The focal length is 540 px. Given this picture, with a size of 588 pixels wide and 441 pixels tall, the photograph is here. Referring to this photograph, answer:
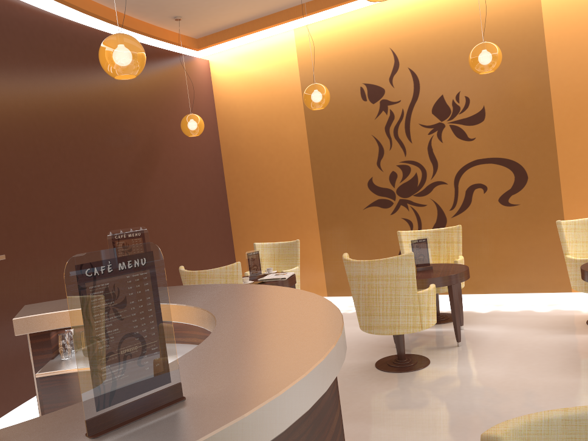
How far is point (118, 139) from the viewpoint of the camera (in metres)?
6.43

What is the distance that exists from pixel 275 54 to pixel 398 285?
14.9 ft

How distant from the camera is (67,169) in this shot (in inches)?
221

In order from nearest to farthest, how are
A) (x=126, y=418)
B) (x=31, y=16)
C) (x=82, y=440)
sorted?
(x=82, y=440) → (x=126, y=418) → (x=31, y=16)

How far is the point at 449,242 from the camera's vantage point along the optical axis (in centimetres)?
621

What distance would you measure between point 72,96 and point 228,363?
5.01m

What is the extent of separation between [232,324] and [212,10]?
217 inches

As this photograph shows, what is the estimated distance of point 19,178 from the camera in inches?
195

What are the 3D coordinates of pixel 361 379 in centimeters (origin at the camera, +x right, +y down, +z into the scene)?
(56, 132, 446)

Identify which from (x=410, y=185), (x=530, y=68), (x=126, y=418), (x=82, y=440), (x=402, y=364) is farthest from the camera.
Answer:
(x=410, y=185)

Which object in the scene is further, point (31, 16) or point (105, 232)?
point (105, 232)

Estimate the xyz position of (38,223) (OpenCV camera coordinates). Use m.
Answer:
(-2.43, 0.03, 5.13)

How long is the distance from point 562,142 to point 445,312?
91.1 inches

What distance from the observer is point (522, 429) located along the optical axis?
123 cm

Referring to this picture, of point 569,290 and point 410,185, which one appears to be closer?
point 569,290

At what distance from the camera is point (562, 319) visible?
545cm

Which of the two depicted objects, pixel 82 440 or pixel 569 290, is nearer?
pixel 82 440

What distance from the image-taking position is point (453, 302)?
496 cm

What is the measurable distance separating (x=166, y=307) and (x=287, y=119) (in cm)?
650

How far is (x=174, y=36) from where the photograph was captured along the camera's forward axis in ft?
24.0

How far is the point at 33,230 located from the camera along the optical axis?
16.5 ft

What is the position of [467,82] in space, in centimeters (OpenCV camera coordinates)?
(206, -164, 641)

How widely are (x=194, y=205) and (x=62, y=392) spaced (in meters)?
4.88
